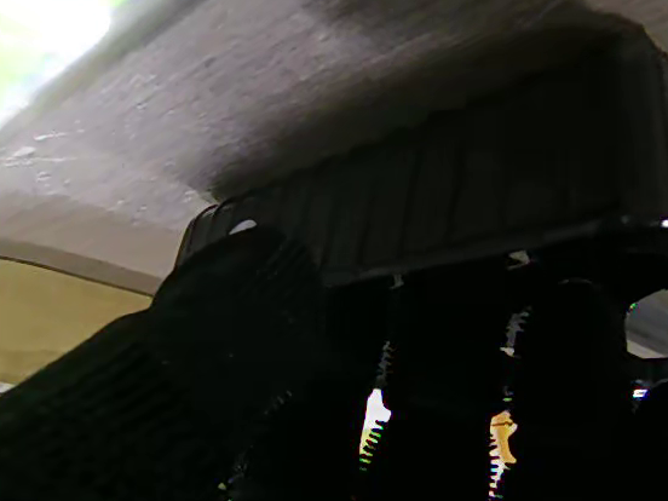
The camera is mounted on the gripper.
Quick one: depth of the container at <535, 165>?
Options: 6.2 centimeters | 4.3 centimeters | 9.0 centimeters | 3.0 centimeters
9.0 centimeters
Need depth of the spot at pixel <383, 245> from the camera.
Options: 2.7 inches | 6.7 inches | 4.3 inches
4.3 inches
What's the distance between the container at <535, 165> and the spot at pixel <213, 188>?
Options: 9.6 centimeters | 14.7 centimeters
9.6 centimeters
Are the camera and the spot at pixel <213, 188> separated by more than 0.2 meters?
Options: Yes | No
No
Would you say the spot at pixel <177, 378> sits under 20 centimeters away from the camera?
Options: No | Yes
Yes
